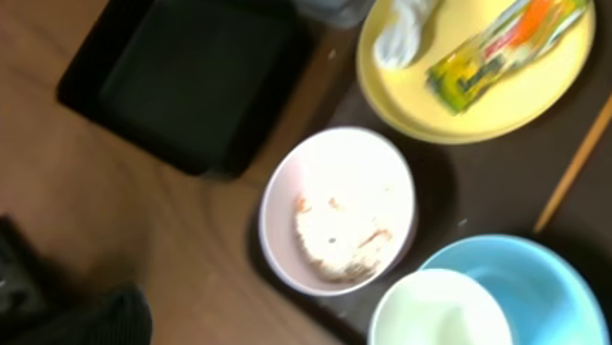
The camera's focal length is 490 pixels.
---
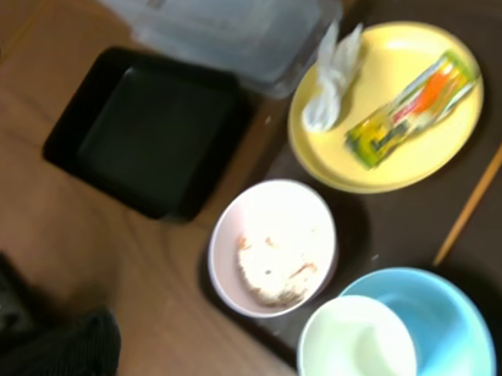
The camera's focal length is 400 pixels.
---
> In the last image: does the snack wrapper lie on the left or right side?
Right.
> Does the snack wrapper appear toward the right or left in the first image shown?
Right.
